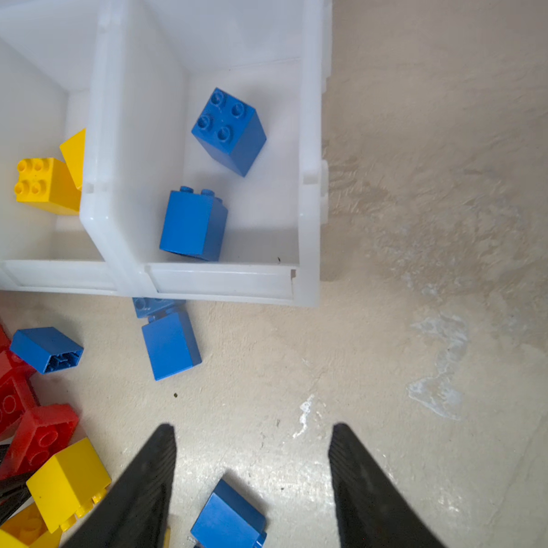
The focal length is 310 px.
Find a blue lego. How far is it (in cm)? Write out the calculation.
Location: (195, 219)
Edges: (188, 255), (201, 191)
Apparent size = √((201 - 188)² + (255 - 191)²) = 65 px
Actual size ≈ 4.0 cm
Distance = focal length · actual size / apparent size = 310 · 4.0 / 65 = 19.1 cm
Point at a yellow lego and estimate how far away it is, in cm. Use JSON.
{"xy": [67, 486], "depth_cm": 21.4}
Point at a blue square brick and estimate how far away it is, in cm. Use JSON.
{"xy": [43, 347], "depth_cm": 23.2}
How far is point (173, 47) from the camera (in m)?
0.22
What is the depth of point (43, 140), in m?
0.26
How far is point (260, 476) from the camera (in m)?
0.21
